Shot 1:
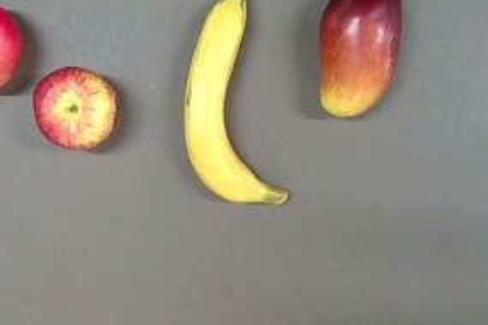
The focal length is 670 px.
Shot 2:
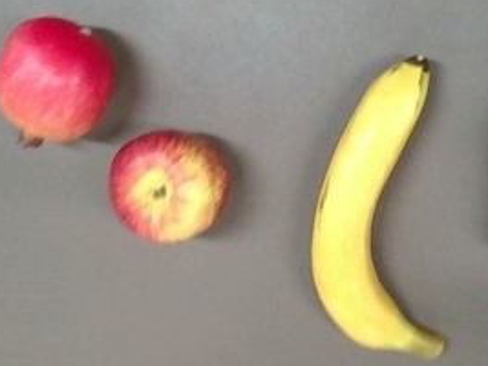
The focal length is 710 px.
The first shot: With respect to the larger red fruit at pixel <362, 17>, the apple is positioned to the left in the frame.
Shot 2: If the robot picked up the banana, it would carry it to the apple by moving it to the left in the frame.
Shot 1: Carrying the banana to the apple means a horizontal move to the left in the frame.
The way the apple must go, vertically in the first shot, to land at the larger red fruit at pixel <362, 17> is up.
